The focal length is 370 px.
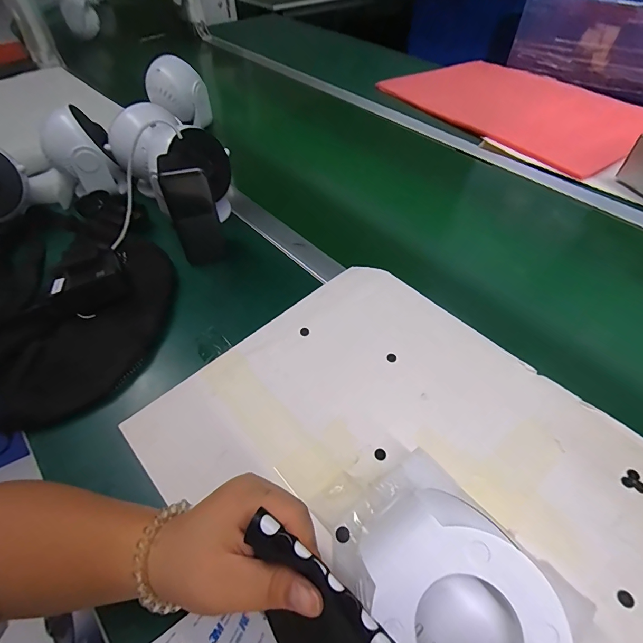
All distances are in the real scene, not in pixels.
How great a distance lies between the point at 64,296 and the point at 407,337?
390 millimetres

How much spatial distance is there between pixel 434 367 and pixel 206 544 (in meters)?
0.282

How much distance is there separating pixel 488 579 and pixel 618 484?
23.4 cm

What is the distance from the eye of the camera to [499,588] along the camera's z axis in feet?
0.572

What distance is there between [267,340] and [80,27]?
1.224 meters

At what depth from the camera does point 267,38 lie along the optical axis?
1.292 m

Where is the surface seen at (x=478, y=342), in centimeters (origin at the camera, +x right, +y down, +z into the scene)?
(17.6, 2.4, 41.8)

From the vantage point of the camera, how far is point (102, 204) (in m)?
0.582

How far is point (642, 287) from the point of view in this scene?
3.174 ft

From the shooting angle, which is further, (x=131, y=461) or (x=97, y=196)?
(x=97, y=196)

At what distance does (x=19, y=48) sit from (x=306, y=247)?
1.360 meters

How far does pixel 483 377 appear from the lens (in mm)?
395

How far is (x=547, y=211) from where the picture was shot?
110.7 cm

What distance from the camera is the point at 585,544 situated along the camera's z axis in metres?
0.295

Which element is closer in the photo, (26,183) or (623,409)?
(26,183)

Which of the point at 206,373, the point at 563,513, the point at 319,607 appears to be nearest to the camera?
the point at 319,607

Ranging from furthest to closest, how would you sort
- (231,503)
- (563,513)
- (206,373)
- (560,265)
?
1. (560,265)
2. (206,373)
3. (563,513)
4. (231,503)

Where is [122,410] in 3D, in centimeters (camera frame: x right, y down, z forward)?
(-19.8, 8.9, 37.2)

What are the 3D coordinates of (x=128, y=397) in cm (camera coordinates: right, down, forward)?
(-19.8, 7.8, 38.3)

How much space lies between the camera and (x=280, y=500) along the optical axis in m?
0.201

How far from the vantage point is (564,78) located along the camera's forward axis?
950 millimetres

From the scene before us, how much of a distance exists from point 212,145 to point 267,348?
29.3 centimetres

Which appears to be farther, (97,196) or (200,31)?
(200,31)
